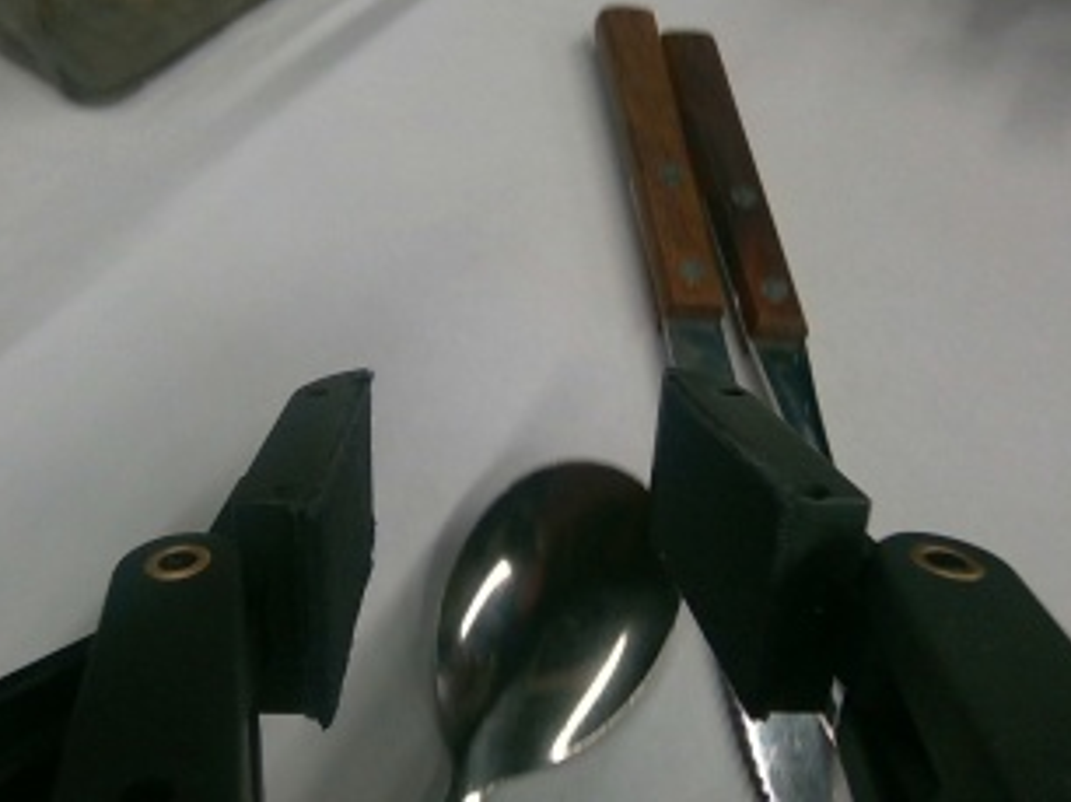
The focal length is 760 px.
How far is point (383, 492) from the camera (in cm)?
13.9
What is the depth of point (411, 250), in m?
0.168
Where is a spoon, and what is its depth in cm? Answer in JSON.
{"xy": [558, 597], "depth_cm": 10.4}
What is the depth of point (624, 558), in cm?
11.0
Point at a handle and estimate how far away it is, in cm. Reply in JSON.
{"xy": [663, 180], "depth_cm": 17.2}
